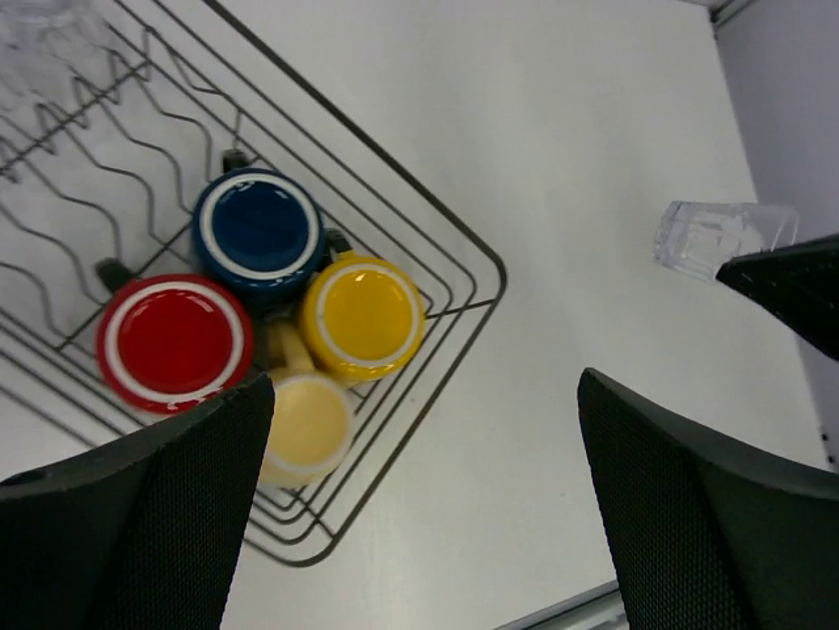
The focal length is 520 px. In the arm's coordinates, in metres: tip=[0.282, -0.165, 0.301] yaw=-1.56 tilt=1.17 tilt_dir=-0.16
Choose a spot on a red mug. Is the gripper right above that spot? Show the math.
Red mug: pixel (173, 335)
Where the gripper would land: (315, 416)
Gap right in the picture: about -0.081 m
Gap up in the picture: about 0.044 m
Picture right, in the arm's axes = (cos(yaw), sin(yaw)) = (cos(-1.56), sin(-1.56)) = (0.011, -1.000)
Picture up, in the arm's axes = (-sin(yaw), cos(yaw)) = (1.000, 0.011)
Move = gap right * picture right + gap up * picture up = -0.081 * (0.011, -1.000) + 0.044 * (1.000, 0.011) = (0.043, 0.081) m
Goal = tip + move = (0.282, -0.165) + (0.043, 0.081) = (0.325, -0.084) m
Length of the move = sqrt(0.043^2 + 0.081^2) = 0.092 m
Lined up (within 0.02 m)? 0.092 >= 0.02, so no
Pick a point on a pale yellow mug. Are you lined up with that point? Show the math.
Pale yellow mug: pixel (310, 439)
Where the gripper would land: (315, 416)
Gap right in the picture: about -0.003 m
Gap up in the picture: about -0.013 m
Picture right, in the arm's axes = (cos(yaw), sin(yaw)) = (cos(-1.56), sin(-1.56)) = (0.011, -1.000)
Picture up, in the arm's axes = (-sin(yaw), cos(yaw)) = (1.000, 0.011)
Move = gap right * picture right + gap up * picture up = -0.003 * (0.011, -1.000) + (-0.013) * (1.000, 0.011) = (-0.013, 0.003) m
Goal = tip + move = (0.282, -0.165) + (-0.013, 0.003) = (0.269, -0.162) m
Length of the move = sqrt((-0.013)^2 + 0.003^2) = 0.013 m
Lined up (within 0.02 m)? 0.013 < 0.02, so yes
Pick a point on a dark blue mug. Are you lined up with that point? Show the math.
Dark blue mug: pixel (257, 226)
Where the gripper would land: (315, 416)
Gap right in the picture: about -0.041 m
Gap up in the picture: about 0.117 m
Picture right, in the arm's axes = (cos(yaw), sin(yaw)) = (cos(-1.56), sin(-1.56)) = (0.011, -1.000)
Picture up, in the arm's axes = (-sin(yaw), cos(yaw)) = (1.000, 0.011)
Move = gap right * picture right + gap up * picture up = -0.041 * (0.011, -1.000) + 0.117 * (1.000, 0.011) = (0.117, 0.042) m
Goal = tip + move = (0.282, -0.165) + (0.117, 0.042) = (0.399, -0.123) m
Length of the move = sqrt(0.117^2 + 0.042^2) = 0.124 m
Lined up (within 0.02 m)? 0.124 >= 0.02, so no
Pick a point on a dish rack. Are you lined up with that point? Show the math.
Dish rack: pixel (109, 164)
Where the gripper would land: (315, 416)
Gap right in the picture: about -0.146 m
Gap up in the picture: about 0.189 m
Picture right, in the arm's axes = (cos(yaw), sin(yaw)) = (cos(-1.56), sin(-1.56)) = (0.011, -1.000)
Picture up, in the arm's axes = (-sin(yaw), cos(yaw)) = (1.000, 0.011)
Move = gap right * picture right + gap up * picture up = -0.146 * (0.011, -1.000) + 0.189 * (1.000, 0.011) = (0.187, 0.148) m
Goal = tip + move = (0.282, -0.165) + (0.187, 0.148) = (0.469, -0.017) m
Length of the move = sqrt(0.187^2 + 0.148^2) = 0.238 m
Lined up (within 0.02 m)? 0.238 >= 0.02, so no
